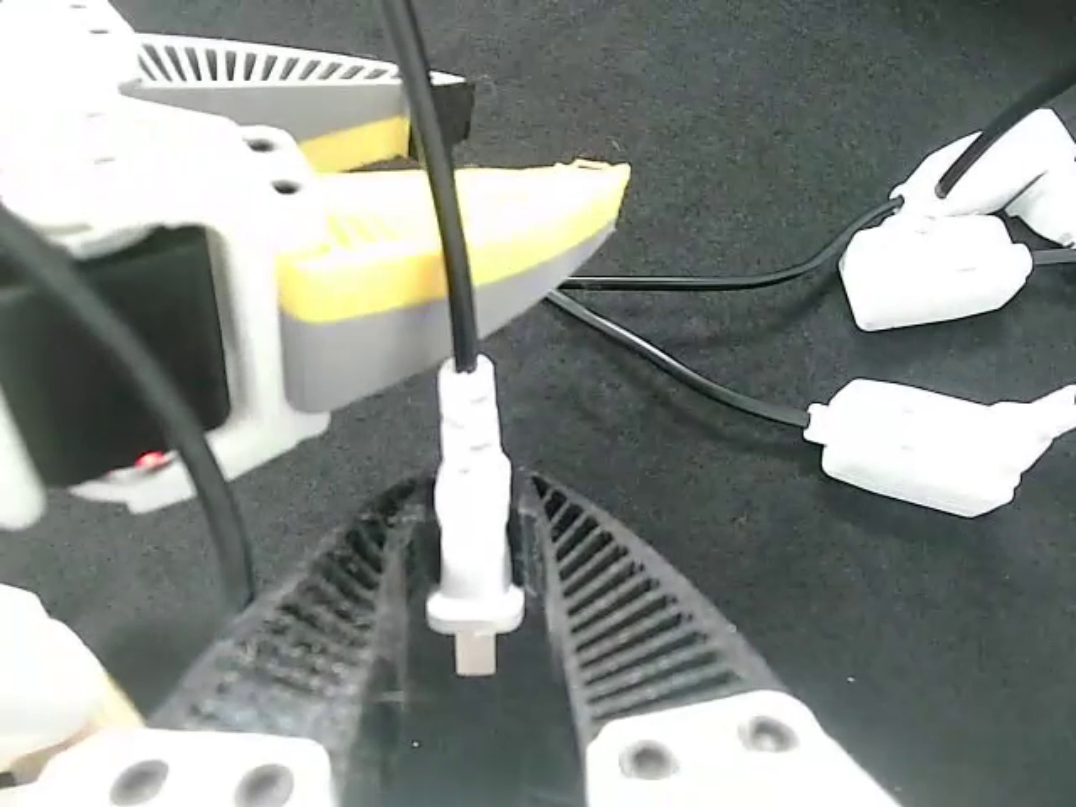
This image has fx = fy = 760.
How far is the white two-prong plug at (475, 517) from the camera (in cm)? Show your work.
Actual size ≈ 4.9 cm
Edges: (475, 370), (475, 675)
Size in the image = 675 - 370 = 305 px
Distance from the camera = focal length · actual size / size in the image = 760 · 4.9 / 305 = 12.2 cm
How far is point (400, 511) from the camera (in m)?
0.118
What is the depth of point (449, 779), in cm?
20.3
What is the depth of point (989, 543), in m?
0.223
